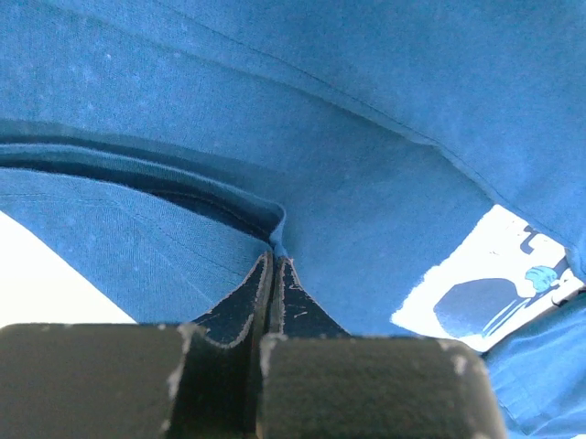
- At what distance from the camera does point (285, 35) appear? Round it.
- 5 inches
- At what distance from the camera does point (40, 151) appear? Round it.
- 6 inches
- At what distance from the camera does point (113, 159) appear? Round it.
- 6 inches
- At what distance from the camera does point (237, 325) appear? Round it.
- 3 inches
- At what distance from the camera does point (336, 137) appear? Round it.
- 7 inches
- At what distance from the camera does point (213, 58) appear? Round it.
- 6 inches
- what is distance between point (285, 35) and point (213, 58)
Round it.
- 1 inch
